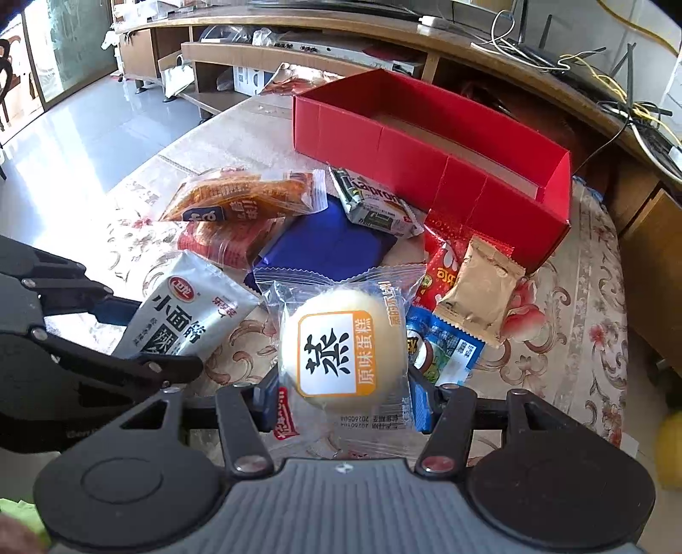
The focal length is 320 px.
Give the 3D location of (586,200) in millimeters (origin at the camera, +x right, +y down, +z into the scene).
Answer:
(344, -137, 339)

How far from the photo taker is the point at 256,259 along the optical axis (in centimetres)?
21.8

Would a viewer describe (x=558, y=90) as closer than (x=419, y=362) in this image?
No

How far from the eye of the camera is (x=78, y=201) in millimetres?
795

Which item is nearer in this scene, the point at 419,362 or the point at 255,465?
the point at 255,465

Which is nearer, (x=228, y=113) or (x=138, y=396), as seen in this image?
(x=138, y=396)

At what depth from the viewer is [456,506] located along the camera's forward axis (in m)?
0.044

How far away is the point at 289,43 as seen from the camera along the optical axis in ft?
1.579

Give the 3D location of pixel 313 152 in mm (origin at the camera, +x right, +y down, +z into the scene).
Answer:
(-32, -153, 311)

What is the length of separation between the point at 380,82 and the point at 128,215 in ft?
1.188

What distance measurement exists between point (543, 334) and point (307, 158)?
289mm

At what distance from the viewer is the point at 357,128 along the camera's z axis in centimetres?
26.0

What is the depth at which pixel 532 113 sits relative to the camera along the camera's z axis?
400 millimetres

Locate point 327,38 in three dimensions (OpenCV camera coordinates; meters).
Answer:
(-0.032, -0.517, 0.480)

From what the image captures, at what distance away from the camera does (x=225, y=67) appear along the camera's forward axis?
72.1cm

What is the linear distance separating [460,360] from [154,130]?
1.327 m

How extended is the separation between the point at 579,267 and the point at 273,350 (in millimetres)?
314

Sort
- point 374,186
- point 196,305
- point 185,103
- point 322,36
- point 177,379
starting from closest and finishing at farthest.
point 177,379
point 196,305
point 374,186
point 322,36
point 185,103

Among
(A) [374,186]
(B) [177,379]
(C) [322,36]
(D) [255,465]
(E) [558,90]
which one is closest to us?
(D) [255,465]

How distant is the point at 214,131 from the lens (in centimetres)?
34.2

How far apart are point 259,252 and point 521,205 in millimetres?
206

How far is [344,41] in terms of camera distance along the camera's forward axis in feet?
1.521

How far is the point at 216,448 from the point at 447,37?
59.9 cm
